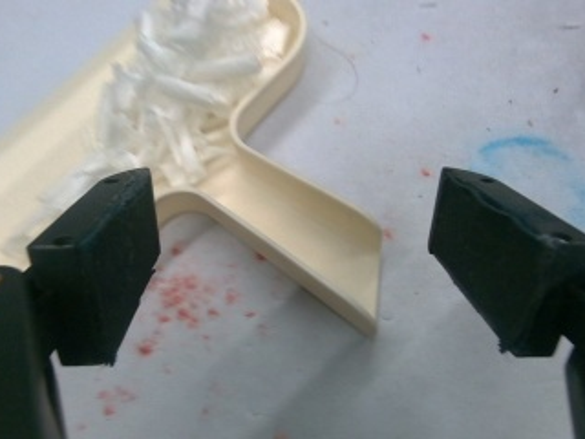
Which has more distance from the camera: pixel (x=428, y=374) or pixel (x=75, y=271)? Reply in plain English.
That's pixel (x=428, y=374).
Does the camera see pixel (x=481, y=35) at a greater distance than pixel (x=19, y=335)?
Yes.
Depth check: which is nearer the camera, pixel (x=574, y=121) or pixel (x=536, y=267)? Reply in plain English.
Pretty sure it's pixel (x=536, y=267).
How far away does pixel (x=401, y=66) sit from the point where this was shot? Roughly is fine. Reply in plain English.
Close to 18 cm.
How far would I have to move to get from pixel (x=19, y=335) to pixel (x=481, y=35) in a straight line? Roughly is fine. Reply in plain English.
Close to 20 cm.
